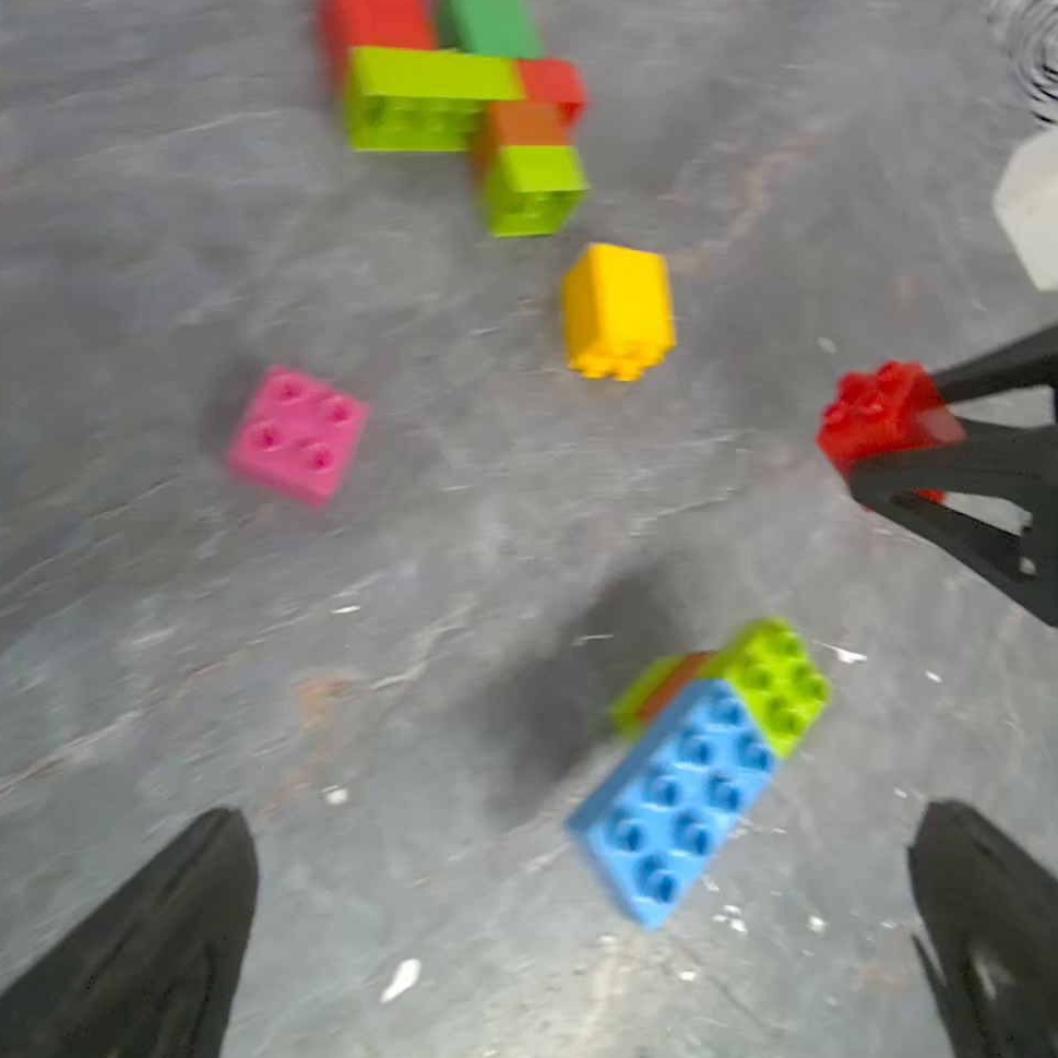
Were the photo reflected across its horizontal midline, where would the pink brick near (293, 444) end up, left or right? Left
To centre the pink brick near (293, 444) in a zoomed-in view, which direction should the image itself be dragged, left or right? Right
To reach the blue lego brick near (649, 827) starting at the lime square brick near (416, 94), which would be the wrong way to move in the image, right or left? Left
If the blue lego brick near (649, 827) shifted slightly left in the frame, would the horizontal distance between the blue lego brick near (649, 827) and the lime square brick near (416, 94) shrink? Yes
